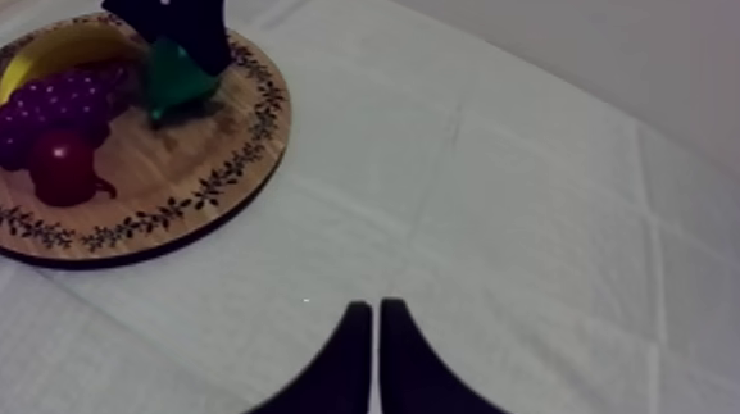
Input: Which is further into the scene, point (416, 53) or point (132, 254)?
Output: Point (416, 53).
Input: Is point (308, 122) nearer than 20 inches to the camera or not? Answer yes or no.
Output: Yes.
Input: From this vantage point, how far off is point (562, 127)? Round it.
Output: About 20 inches.
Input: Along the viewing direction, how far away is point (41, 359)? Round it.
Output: About 9 inches.
